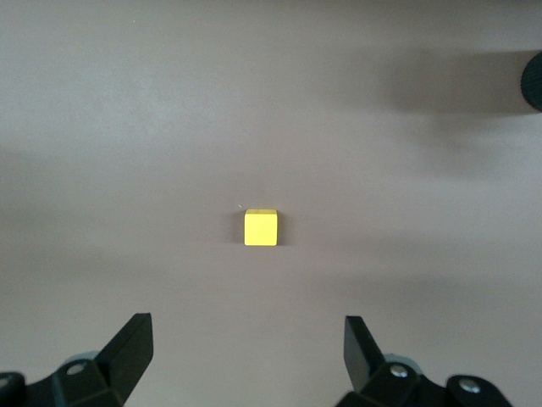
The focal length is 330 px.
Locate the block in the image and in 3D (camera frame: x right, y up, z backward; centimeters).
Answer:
(261, 228), at (-1.8, -3.6, -50.4)

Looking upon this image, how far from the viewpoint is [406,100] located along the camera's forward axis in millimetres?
519

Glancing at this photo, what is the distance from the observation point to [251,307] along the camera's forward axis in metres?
0.58

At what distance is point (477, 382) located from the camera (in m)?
0.10

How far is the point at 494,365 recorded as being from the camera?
583 mm

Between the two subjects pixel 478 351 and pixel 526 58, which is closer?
pixel 526 58

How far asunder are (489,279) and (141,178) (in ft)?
2.03

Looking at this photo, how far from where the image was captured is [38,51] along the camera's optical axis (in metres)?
0.52

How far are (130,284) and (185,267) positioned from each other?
4.13 inches

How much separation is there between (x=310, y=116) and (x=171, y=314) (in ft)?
1.37

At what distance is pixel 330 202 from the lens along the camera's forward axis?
21.52 inches

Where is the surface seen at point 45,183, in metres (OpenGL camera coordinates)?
(-0.388, 0.036, -0.552)

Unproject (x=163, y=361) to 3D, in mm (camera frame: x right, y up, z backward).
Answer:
(-200, -287, -597)

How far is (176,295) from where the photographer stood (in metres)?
0.58

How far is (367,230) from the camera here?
1.812 feet

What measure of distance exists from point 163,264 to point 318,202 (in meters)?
0.29

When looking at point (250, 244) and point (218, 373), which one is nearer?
point (250, 244)

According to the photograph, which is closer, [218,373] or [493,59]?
[493,59]
